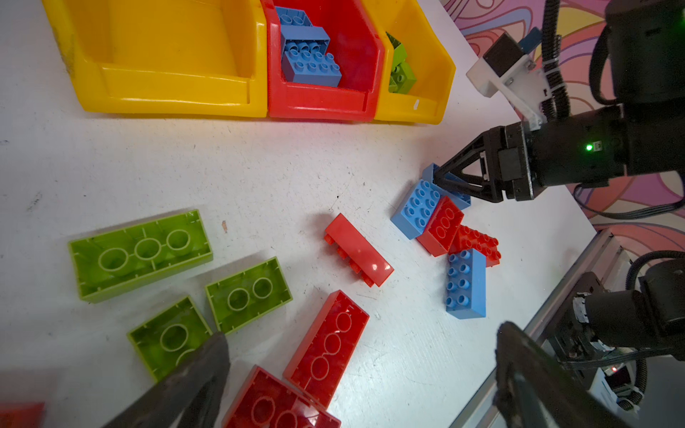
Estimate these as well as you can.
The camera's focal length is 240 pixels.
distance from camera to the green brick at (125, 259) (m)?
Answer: 0.145 m
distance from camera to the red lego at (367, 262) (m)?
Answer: 0.198 m
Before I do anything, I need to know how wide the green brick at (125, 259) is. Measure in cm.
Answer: 3.4 cm
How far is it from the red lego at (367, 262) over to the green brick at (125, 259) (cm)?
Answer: 16.1 cm
